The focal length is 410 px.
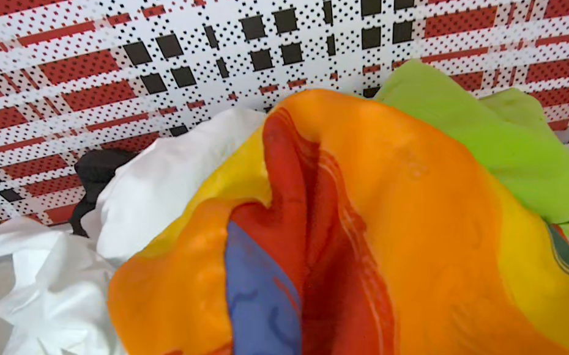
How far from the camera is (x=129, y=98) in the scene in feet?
1.430

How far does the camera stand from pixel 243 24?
1.272ft

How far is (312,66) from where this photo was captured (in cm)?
42.7

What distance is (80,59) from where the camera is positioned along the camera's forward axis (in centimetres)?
39.9

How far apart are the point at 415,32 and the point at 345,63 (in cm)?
7.3

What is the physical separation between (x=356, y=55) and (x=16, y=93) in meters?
0.332

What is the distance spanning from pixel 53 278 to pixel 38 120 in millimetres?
226

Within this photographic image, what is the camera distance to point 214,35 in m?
0.395

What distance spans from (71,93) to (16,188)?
6.64 inches

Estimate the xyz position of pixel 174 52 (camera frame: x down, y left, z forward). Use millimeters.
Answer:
(-108, 102, 404)

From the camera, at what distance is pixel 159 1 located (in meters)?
0.366

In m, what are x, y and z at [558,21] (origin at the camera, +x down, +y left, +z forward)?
(-0.142, -0.269, 0.396)

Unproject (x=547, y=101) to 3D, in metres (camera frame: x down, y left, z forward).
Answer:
(-0.080, -0.301, 0.455)

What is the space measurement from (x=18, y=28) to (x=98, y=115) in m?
0.100

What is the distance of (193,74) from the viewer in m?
0.424

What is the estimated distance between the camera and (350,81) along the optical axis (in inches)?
17.43

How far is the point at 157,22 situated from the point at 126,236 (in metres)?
0.186

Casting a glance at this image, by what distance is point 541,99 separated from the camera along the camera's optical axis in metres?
0.453

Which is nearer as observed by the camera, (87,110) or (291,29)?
(291,29)
